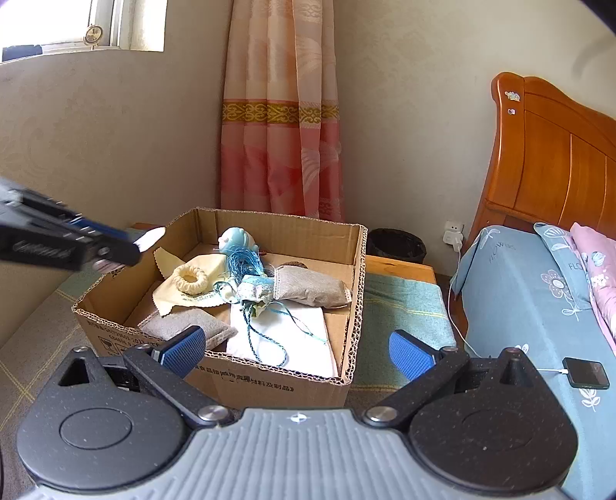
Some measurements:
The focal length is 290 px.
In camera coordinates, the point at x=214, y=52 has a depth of 60.3cm.
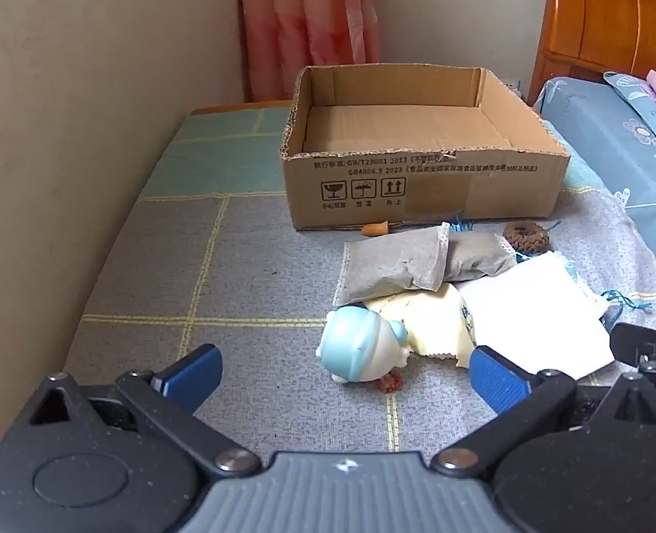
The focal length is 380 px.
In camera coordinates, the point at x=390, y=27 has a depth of 107.7cm.
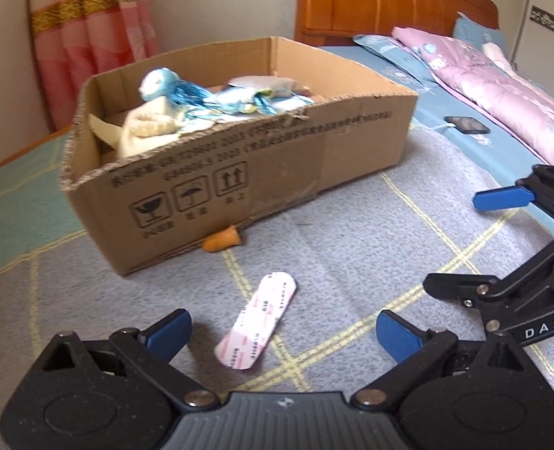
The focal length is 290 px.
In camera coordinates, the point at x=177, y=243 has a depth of 17.5cm.
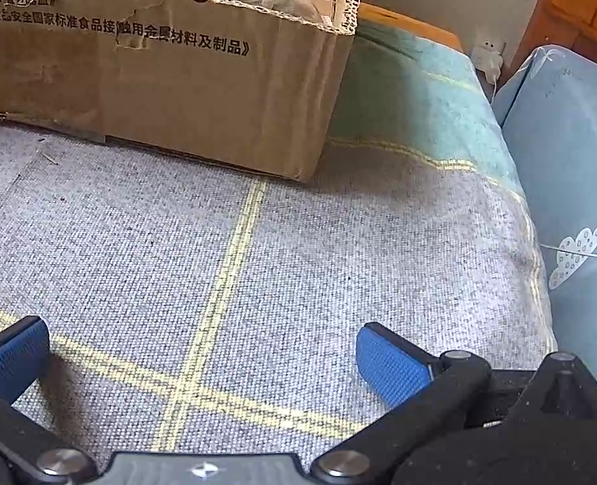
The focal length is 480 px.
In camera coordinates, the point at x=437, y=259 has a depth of 20.7cm.
